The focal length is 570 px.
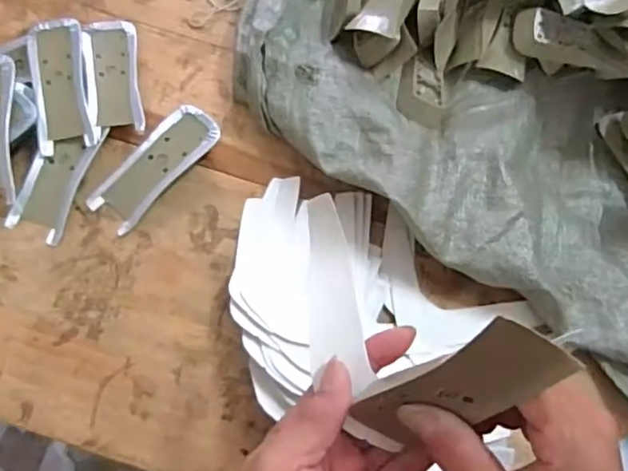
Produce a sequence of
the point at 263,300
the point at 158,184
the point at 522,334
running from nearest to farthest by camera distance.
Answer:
1. the point at 522,334
2. the point at 263,300
3. the point at 158,184

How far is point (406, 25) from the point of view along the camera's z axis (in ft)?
1.614

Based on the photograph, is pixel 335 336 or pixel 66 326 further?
pixel 66 326

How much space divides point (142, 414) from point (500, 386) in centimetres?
27.4

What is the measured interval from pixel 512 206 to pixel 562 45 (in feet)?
0.532

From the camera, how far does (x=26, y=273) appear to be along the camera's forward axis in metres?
0.445

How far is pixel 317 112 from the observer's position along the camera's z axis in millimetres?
471

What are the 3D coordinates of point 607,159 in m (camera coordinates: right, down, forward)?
(0.265, -0.069, 0.517)

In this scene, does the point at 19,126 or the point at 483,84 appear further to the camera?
the point at 483,84

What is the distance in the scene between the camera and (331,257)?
31.0cm

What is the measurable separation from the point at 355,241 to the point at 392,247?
35mm

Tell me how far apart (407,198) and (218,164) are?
0.166 meters

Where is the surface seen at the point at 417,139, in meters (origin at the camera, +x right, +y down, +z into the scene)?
(0.085, -0.079, 0.471)

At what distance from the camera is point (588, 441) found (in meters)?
0.226

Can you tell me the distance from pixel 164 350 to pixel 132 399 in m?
0.040

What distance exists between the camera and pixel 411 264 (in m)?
0.470

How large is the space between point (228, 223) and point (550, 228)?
266mm

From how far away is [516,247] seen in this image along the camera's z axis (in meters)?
0.438

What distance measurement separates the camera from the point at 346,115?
47.3 cm

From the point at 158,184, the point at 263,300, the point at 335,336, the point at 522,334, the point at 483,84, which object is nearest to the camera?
the point at 522,334

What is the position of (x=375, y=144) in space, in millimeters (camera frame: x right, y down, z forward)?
(50, -74, 466)

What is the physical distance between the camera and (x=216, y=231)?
469mm

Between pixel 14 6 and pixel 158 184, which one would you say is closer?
pixel 158 184
